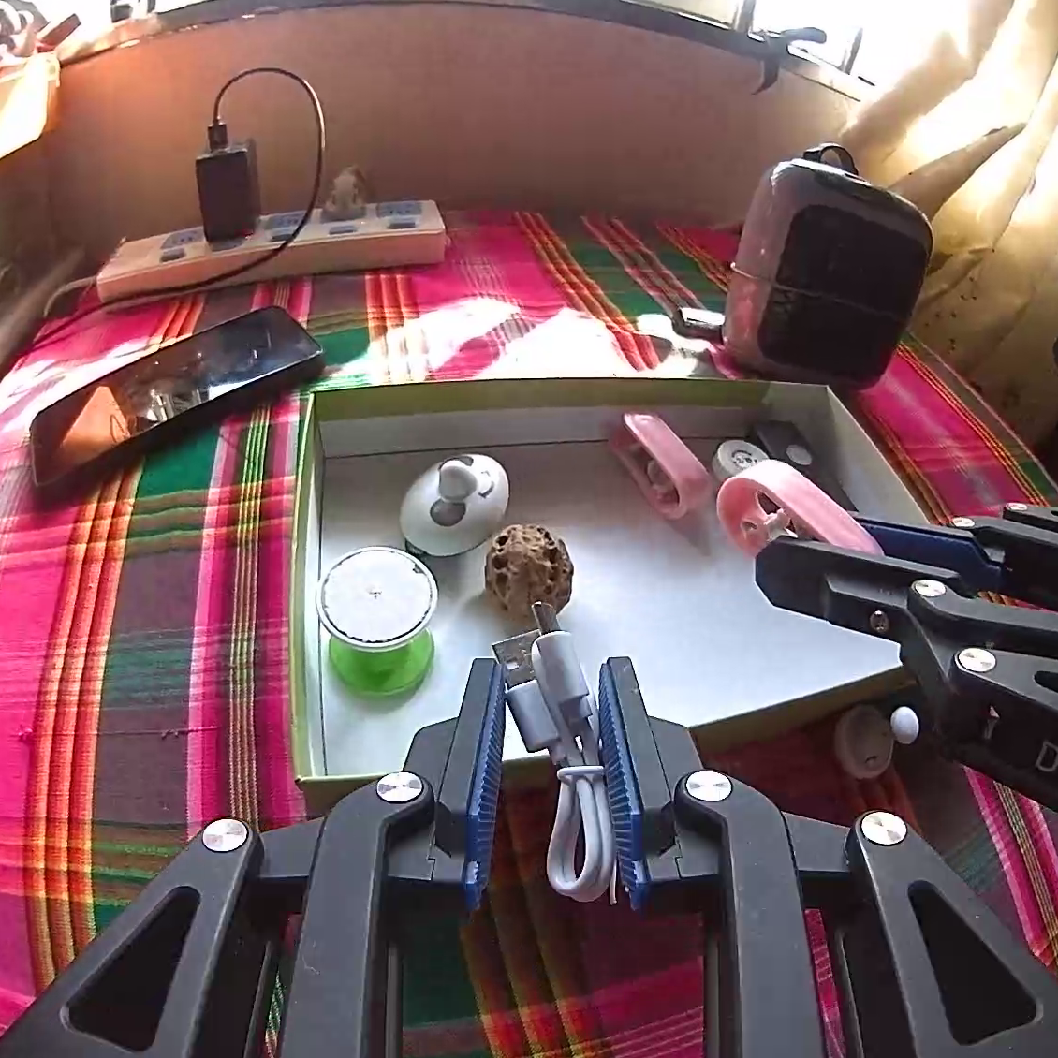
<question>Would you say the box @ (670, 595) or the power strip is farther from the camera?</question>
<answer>It would be the power strip.</answer>
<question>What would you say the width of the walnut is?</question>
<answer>roughly 2.8 centimetres</answer>
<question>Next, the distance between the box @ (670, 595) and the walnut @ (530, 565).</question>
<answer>About 6.2 centimetres, straight-line.</answer>
